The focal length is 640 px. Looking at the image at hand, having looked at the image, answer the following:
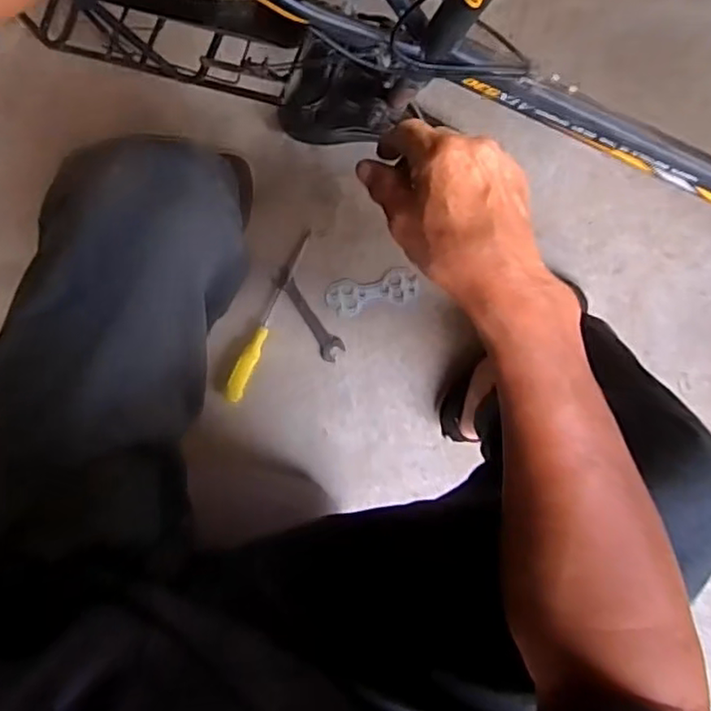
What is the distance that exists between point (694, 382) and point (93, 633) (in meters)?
0.868

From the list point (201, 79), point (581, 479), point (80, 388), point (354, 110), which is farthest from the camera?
point (354, 110)

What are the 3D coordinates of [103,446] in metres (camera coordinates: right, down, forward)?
(-0.162, 0.058, 0.401)

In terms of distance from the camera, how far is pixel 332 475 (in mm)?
892

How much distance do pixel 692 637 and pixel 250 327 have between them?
2.086 feet

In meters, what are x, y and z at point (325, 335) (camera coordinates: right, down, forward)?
(-0.042, -0.028, 0.867)

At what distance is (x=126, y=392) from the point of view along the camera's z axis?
0.402m

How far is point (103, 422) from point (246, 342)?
47.4cm

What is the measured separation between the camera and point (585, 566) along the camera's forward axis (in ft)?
1.105

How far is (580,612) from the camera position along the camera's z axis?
336 millimetres

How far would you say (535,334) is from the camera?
0.332 m

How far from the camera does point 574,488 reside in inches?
13.29

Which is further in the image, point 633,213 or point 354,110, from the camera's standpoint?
point 633,213

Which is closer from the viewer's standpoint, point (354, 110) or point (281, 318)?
point (354, 110)

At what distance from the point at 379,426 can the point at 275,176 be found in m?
0.369

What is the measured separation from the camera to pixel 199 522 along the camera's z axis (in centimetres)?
57.7

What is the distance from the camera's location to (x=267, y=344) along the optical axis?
861 millimetres

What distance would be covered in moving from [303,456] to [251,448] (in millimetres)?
72

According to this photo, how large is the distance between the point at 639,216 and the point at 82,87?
2.535 feet

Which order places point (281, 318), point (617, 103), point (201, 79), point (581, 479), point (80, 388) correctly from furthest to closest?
1. point (617, 103)
2. point (281, 318)
3. point (201, 79)
4. point (80, 388)
5. point (581, 479)

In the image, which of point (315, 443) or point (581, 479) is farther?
point (315, 443)

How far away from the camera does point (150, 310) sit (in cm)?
39.0

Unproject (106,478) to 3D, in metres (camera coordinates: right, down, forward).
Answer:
(-0.162, 0.080, 0.408)
